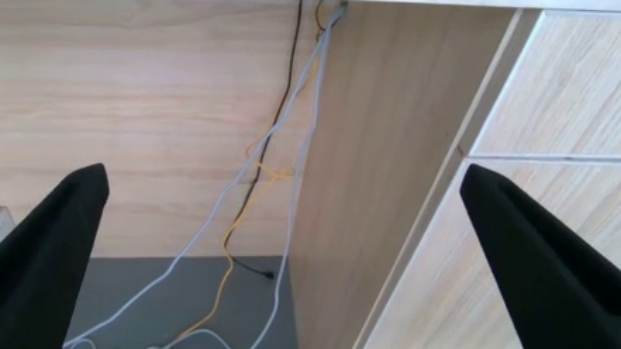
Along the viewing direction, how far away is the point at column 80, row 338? It's 105.9 centimetres away.
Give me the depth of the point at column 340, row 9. Roughly 78.9 centimetres.
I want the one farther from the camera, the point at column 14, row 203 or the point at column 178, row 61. The point at column 14, row 203, it's more distant.
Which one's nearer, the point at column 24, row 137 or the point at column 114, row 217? The point at column 24, row 137 is in front.
